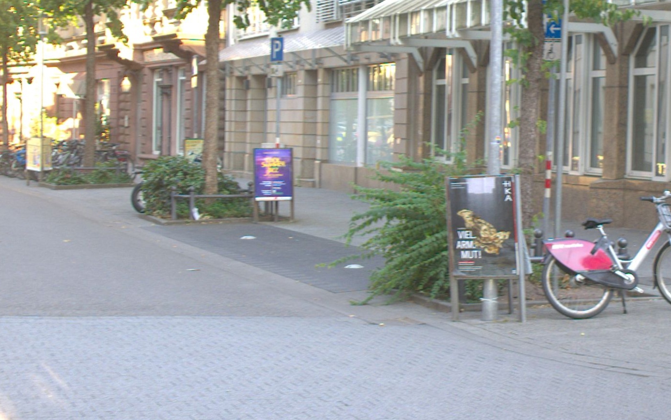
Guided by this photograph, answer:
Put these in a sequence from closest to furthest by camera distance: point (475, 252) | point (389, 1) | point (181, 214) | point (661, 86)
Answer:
point (475, 252), point (661, 86), point (181, 214), point (389, 1)

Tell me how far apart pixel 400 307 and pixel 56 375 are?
5.71 meters

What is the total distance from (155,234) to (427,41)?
23.2ft

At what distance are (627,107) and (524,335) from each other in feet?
40.1

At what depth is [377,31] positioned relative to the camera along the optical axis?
3225 cm

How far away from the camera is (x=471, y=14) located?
2729 cm

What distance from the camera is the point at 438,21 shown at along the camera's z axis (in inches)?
1135

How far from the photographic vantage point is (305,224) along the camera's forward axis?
89.3ft

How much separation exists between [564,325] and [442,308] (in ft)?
5.81

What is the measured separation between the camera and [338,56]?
40226 mm

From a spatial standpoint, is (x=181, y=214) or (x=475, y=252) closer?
(x=475, y=252)

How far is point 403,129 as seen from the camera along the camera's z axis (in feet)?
118

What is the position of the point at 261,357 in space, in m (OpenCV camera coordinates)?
(-0.52, 1.04, 11.78)

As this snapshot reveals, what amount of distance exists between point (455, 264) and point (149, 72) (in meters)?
45.4

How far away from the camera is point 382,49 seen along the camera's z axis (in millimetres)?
33029

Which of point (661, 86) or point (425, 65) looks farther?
point (425, 65)

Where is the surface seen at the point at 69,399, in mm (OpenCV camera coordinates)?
(-1529, 1083, 9578)

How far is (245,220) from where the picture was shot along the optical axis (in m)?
28.6

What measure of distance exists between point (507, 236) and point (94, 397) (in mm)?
5374

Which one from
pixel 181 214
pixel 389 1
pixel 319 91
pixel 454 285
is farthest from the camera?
pixel 319 91

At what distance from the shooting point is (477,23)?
87.6 ft

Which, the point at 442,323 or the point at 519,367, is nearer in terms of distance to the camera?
the point at 519,367

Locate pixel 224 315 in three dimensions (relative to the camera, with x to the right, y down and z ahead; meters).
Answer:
(-0.97, 0.91, 14.50)
